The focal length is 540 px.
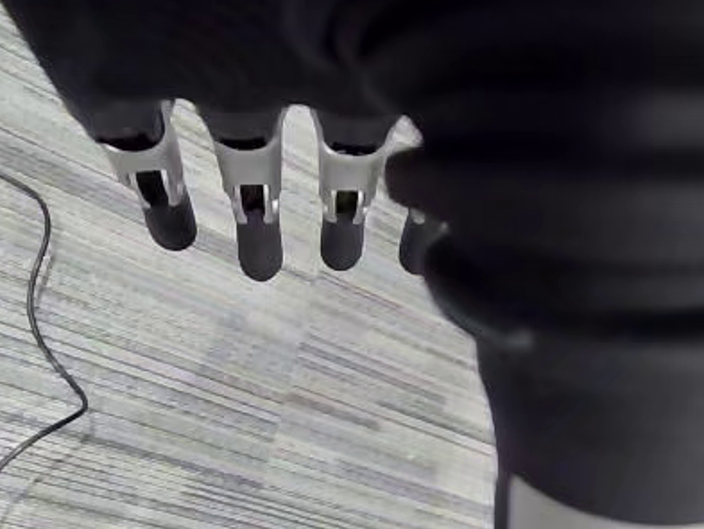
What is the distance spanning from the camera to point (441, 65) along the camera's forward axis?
6.4 centimetres

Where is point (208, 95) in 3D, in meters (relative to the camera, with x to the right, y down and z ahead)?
(-0.025, -0.029, 0.098)

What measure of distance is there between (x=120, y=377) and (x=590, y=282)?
0.60 meters

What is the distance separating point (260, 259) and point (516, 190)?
160 millimetres

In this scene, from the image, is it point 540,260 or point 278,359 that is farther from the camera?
point 278,359

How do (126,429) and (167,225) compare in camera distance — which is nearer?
(167,225)

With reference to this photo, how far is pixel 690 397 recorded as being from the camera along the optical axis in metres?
0.06

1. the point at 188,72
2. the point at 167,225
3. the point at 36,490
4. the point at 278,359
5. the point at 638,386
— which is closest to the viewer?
the point at 638,386

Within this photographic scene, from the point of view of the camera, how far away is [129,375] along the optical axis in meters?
0.59

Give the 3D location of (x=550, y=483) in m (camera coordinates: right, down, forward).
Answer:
(0.029, 0.031, 0.076)

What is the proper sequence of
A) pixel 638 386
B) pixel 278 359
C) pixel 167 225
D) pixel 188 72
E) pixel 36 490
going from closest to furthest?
pixel 638 386
pixel 188 72
pixel 167 225
pixel 36 490
pixel 278 359

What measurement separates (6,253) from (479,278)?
623mm

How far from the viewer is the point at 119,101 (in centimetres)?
10.4

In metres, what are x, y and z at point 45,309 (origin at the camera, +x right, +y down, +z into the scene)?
(-0.329, 0.048, 0.566)

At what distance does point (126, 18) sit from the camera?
0.267ft

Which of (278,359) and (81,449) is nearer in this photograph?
(81,449)

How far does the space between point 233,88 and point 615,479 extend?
0.272 feet

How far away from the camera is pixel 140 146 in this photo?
0.14 m

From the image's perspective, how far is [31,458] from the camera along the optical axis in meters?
0.51

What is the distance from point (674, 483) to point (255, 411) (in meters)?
0.61

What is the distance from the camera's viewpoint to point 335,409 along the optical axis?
2.309 ft

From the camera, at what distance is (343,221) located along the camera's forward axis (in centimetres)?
17.7
